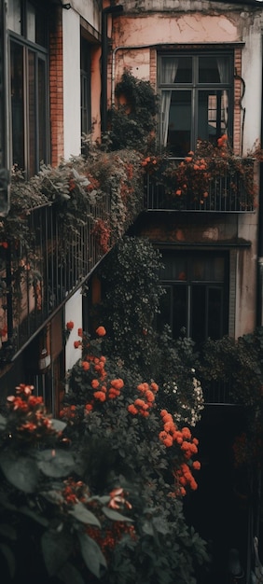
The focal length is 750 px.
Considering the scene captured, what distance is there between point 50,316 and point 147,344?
4.96 m

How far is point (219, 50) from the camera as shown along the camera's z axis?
1259 centimetres

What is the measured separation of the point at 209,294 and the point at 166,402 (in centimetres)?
291

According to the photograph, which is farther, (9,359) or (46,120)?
(46,120)

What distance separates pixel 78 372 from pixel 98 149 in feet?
10.7

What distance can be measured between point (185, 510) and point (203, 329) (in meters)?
3.14

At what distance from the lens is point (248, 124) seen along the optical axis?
12.6 meters

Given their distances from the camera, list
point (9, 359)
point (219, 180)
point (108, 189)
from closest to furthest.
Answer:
point (9, 359) → point (108, 189) → point (219, 180)

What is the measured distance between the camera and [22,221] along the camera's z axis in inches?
185

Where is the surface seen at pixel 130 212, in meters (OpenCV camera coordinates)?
(-0.02, -1.07, 10.08)

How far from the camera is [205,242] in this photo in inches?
515

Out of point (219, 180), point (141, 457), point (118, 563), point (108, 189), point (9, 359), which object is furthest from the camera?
point (219, 180)

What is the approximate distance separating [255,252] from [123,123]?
127 inches

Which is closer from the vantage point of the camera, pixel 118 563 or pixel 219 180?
pixel 118 563

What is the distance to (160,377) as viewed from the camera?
450 inches

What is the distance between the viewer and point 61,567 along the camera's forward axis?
113 inches

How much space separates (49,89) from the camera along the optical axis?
8383 mm

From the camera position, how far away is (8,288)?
15.4ft

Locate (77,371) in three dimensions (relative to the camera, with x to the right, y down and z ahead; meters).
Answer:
(-0.65, 0.96, 9.04)

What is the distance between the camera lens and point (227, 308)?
43.7 feet

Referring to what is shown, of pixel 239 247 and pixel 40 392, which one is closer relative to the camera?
pixel 40 392

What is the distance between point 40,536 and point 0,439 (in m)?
0.44

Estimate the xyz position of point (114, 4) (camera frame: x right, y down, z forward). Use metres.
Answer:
(-0.28, -4.64, 12.08)
